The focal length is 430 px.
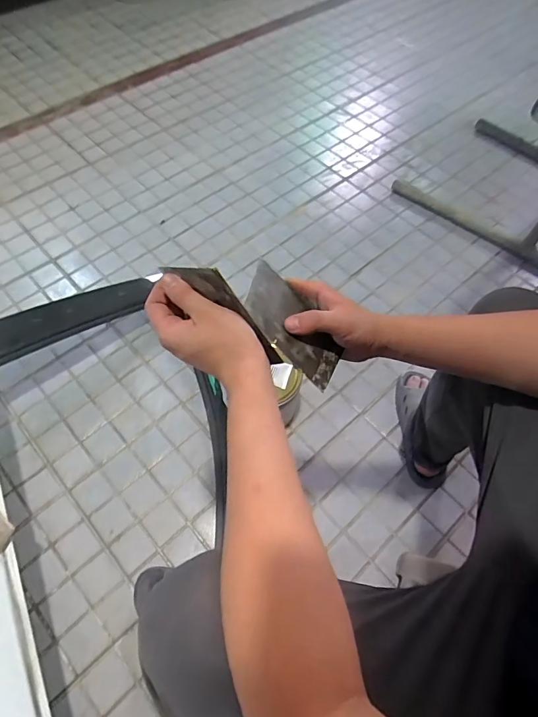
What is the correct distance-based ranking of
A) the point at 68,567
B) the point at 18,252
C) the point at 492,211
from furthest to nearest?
the point at 492,211 > the point at 18,252 > the point at 68,567

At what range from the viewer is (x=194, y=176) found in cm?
161.8

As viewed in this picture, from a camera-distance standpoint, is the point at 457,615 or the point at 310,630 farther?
the point at 457,615

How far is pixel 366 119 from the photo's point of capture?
201.9 centimetres

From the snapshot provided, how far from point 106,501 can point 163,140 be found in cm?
143.7

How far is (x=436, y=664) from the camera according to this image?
1.248ft

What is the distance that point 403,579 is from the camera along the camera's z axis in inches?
33.96

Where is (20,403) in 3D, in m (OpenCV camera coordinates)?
(-0.611, 0.111, 1.049)

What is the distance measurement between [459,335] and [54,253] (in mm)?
1253

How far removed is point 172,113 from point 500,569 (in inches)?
82.85

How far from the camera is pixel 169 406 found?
102.5 cm

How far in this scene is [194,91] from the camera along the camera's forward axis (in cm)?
203.9

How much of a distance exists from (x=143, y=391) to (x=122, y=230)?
642mm

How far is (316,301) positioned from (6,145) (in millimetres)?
1755

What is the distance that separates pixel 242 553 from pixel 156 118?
199.2 centimetres

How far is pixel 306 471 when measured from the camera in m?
0.979

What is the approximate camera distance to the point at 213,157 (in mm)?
1670

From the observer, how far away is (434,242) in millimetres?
1488

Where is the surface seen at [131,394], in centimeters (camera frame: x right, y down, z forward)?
(-34.2, 8.9, 106.0)

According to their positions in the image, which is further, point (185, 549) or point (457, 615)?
point (185, 549)

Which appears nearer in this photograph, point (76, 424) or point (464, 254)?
point (76, 424)

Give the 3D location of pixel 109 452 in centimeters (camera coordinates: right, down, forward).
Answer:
(-37.0, 21.8, 98.7)

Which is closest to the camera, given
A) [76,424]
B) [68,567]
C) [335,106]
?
[68,567]
